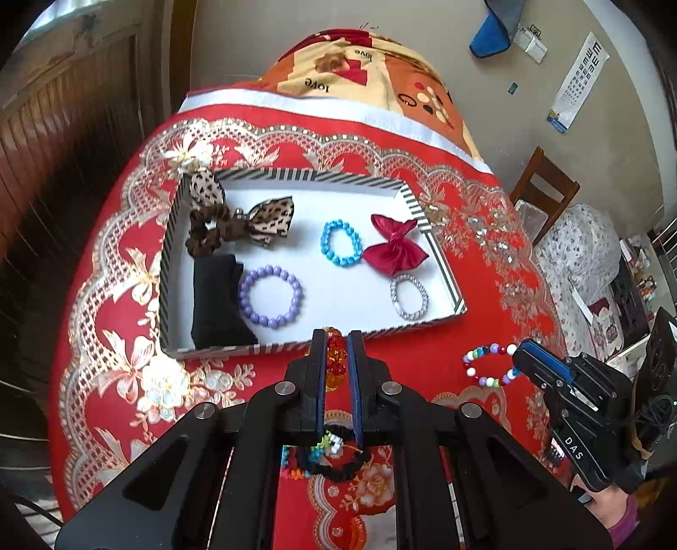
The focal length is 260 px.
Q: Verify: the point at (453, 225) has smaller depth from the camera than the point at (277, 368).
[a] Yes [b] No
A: [b]
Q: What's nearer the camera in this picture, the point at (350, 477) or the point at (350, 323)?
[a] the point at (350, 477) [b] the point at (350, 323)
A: [a]
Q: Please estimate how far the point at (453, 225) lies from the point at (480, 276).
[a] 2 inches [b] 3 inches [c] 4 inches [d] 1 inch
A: [c]
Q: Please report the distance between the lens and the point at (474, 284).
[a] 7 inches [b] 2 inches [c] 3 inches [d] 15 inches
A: [d]
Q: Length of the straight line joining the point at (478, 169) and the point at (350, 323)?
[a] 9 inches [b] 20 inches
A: [b]
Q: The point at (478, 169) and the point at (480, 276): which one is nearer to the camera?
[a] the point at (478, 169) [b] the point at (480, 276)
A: [b]
